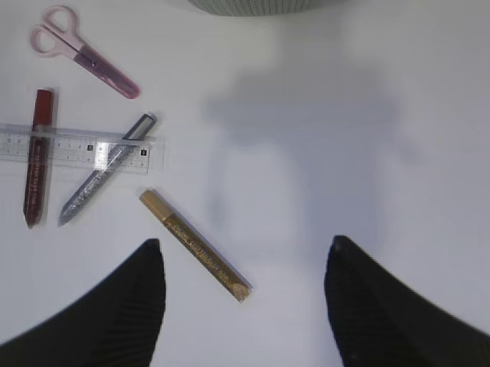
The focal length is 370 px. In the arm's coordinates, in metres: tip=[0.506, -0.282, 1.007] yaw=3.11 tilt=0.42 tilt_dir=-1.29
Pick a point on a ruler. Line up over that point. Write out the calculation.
Ruler: pixel (73, 148)
Spot straight below the gripper: (270, 189)
Error right in the image ≈ -0.179 m
Error up in the image ≈ 0.036 m
Image right, in the arm's axes = (cos(yaw), sin(yaw)) = (cos(3.11), sin(3.11)) = (-1.000, 0.032)
Image up, in the arm's axes = (-sin(yaw), cos(yaw)) = (-0.032, -1.000)
Move = error right × image right + error up × image up = -0.179 × (-1.000, 0.032) + 0.036 × (-0.032, -1.000) = (0.178, -0.042) m
Target = tip + move = (0.506, -0.282) + (0.178, -0.042) = (0.684, -0.324) m
Distance to move = √(0.178² + (-0.042)²) = 0.183 m
Already lined up (within 0.02 m)? 0.183 ≥ 0.02, so no
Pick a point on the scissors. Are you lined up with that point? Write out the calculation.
Scissors: pixel (69, 45)
Spot straight below the gripper: (270, 189)
Error right in the image ≈ -0.192 m
Error up in the image ≈ 0.136 m
Image right, in the arm's axes = (cos(yaw), sin(yaw)) = (cos(3.11), sin(3.11)) = (-1.000, 0.032)
Image up, in the arm's axes = (-sin(yaw), cos(yaw)) = (-0.032, -1.000)
Move = error right × image right + error up × image up = -0.192 × (-1.000, 0.032) + 0.136 × (-0.032, -1.000) = (0.188, -0.142) m
Target = tip + move = (0.506, -0.282) + (0.188, -0.142) = (0.694, -0.424) m
Distance to move = √(0.188² + (-0.142)²) = 0.236 m
Lined up (within 0.02 m)? 0.236 ≥ 0.02, so no
